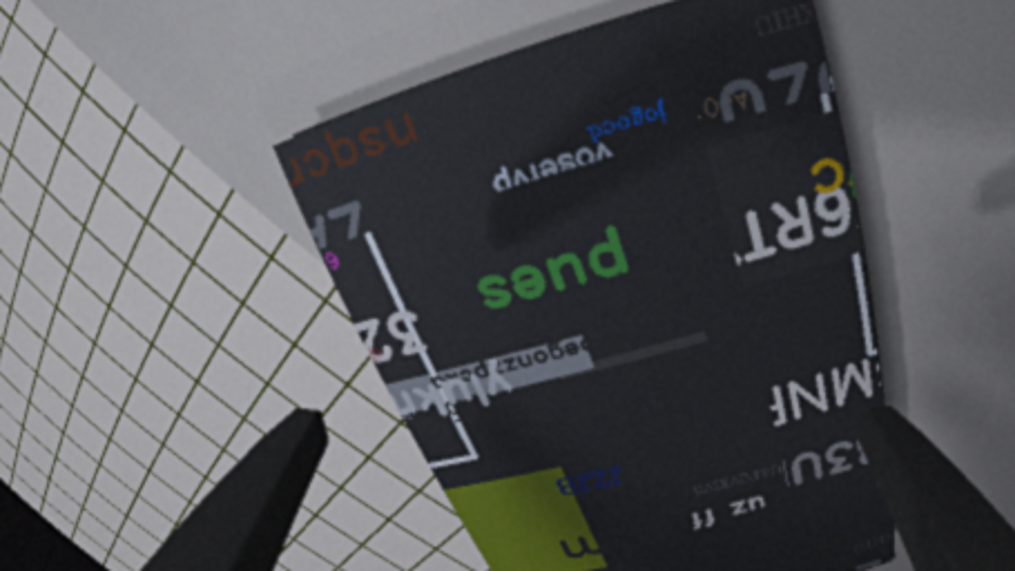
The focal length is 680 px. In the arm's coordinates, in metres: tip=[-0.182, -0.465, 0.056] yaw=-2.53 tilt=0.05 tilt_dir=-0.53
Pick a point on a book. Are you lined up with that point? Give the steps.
Book: pixel (623, 306)
Spot straight below the gripper: (597, 319)
Error right in the image ≈ 0.007 m
Error up in the image ≈ 0.003 m
Image right, in the arm's axes = (cos(yaw), sin(yaw)) = (cos(-2.53), sin(-2.53)) = (-0.819, -0.574)
Image up, in the arm's axes = (-sin(yaw), cos(yaw)) = (0.574, -0.819)
Move = error right × image right + error up × image up = 0.007 × (-0.819, -0.574) + 0.003 × (0.574, -0.819) = (-0.004, -0.006) m
Target = tip + move = (-0.182, -0.465) + (-0.004, -0.006) = (-0.186, -0.471) m
Distance to move = √((-0.004)² + (-0.006)²) = 0.007 m
Lined up (within 0.02 m)? 0.007 < 0.02, so yes
